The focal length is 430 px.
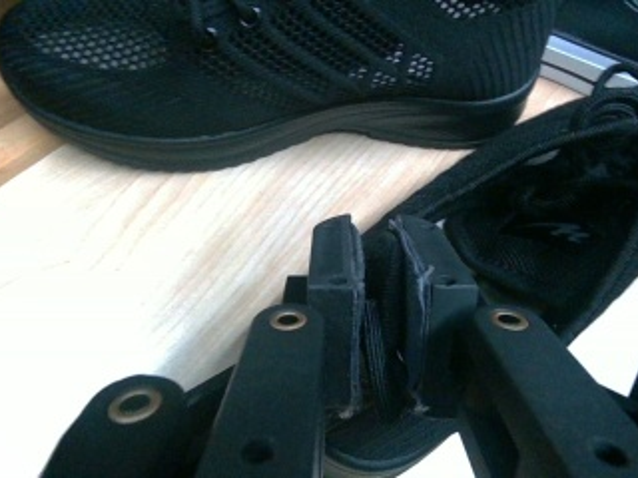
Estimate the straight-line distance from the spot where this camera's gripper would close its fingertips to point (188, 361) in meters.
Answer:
0.114

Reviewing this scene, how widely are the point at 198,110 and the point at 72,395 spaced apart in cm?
13.4

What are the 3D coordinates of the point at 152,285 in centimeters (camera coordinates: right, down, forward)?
(-7.7, 2.2, 20.4)

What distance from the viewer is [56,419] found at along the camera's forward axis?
17.7 cm

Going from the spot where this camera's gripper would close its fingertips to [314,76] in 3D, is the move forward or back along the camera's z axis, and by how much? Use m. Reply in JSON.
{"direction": "forward", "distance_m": 0.080}

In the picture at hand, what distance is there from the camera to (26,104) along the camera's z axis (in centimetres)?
20.2

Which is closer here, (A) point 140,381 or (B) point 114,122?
(A) point 140,381

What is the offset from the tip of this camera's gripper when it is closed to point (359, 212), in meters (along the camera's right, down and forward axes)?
(0.009, -0.022, 0.118)

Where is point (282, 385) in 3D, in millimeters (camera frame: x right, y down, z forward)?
(-5, 20, 60)

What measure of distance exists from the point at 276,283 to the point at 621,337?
0.567ft

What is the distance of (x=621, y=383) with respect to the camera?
0.198 m

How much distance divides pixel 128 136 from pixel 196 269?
7.1cm

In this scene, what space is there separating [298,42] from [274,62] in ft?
0.043

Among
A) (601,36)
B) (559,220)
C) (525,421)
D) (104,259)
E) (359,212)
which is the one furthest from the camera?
(601,36)

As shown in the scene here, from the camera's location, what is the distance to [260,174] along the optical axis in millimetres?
236

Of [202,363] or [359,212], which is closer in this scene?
[202,363]

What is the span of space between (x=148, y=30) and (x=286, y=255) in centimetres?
11.6

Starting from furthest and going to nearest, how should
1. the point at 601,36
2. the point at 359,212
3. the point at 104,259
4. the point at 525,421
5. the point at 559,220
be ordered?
1. the point at 601,36
2. the point at 359,212
3. the point at 104,259
4. the point at 559,220
5. the point at 525,421

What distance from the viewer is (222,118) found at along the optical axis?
205 mm

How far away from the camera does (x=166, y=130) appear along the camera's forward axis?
206 millimetres

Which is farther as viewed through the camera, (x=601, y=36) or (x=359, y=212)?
(x=601, y=36)

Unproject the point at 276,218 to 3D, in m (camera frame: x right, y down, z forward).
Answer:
(-0.022, -0.011, 0.225)

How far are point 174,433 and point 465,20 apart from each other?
193mm

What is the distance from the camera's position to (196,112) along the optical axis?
0.659ft

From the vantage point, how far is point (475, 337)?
72mm

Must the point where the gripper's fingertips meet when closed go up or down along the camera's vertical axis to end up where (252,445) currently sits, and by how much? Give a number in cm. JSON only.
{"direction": "down", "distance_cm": 1.7}

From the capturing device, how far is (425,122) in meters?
0.233
